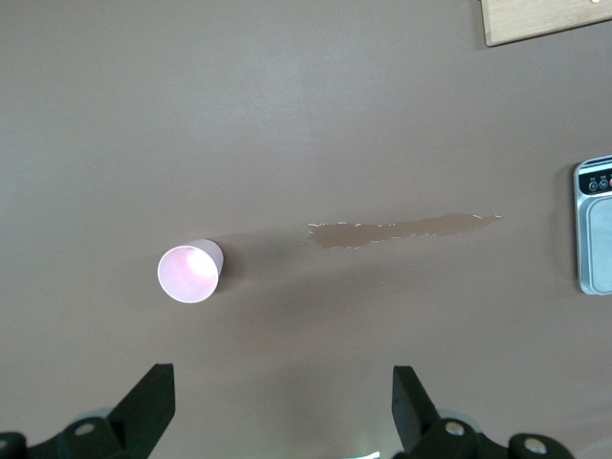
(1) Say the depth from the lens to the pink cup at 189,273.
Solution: 534 mm.
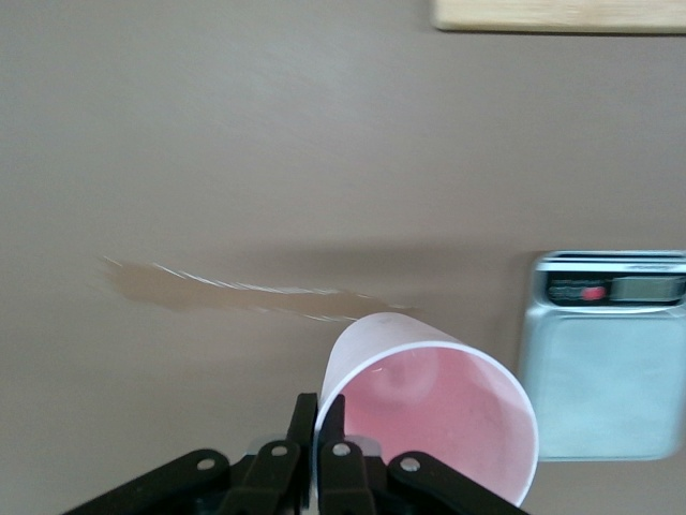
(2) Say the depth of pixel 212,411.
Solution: 401 mm.
